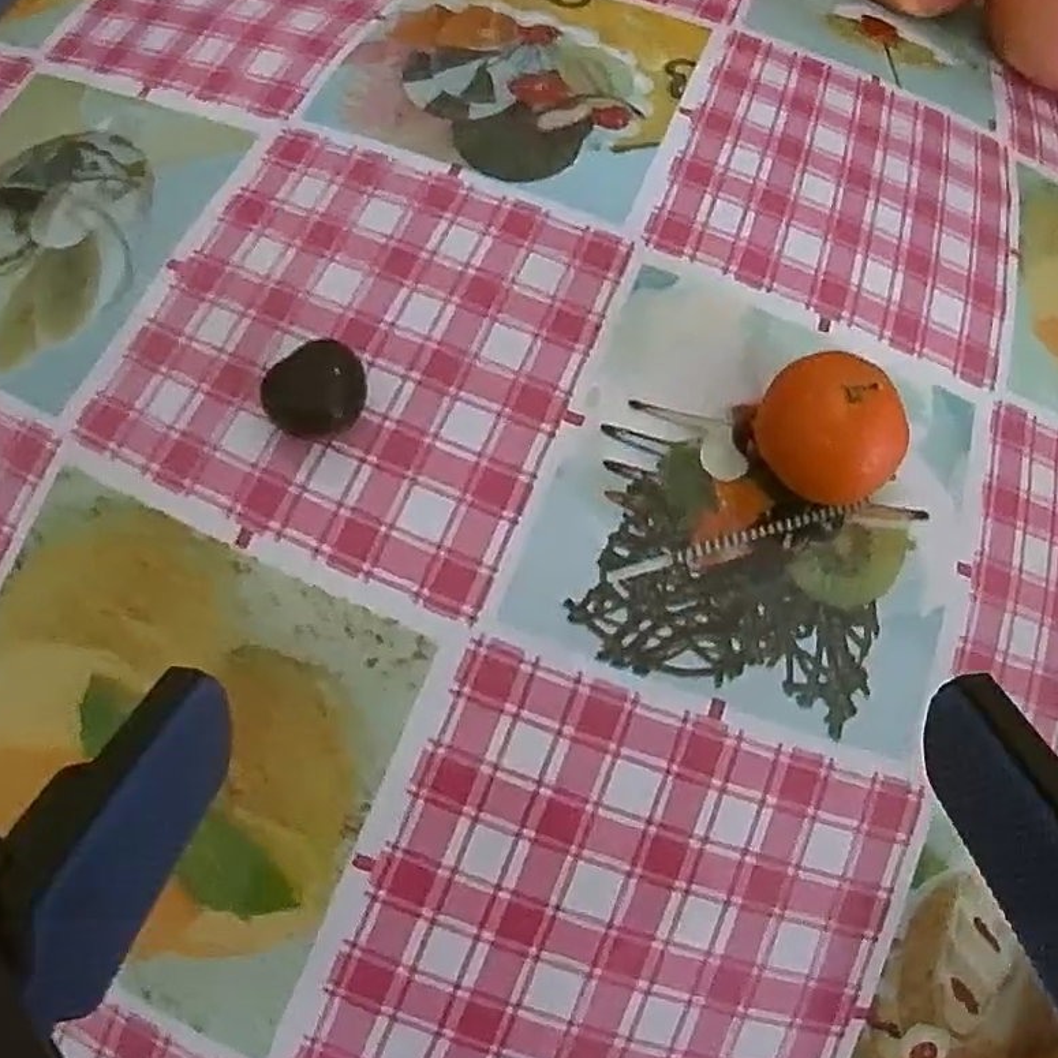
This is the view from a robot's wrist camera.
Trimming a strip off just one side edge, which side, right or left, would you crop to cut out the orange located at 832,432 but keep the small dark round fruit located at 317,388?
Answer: right
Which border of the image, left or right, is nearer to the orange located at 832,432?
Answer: right
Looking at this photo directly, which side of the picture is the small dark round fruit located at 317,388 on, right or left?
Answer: left
